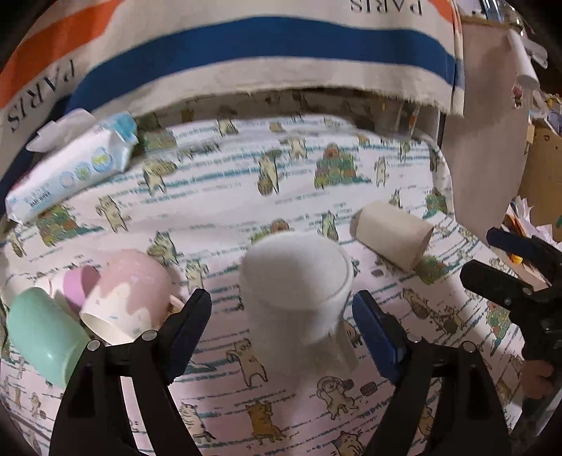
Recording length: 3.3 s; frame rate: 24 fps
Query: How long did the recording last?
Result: 3.3 s
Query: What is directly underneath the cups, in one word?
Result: Cloth
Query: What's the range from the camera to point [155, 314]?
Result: 172 millimetres
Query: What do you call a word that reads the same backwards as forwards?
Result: A palindrome
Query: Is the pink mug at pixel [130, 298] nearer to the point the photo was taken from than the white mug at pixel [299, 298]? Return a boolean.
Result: false
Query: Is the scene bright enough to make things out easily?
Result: Yes, it's well lit and the main objects are easy to see.
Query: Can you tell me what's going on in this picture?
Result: A black gripper reaches over an animal-print cloth with several pastel cups on it, while a striped cloth and a soft packet sit behind them.
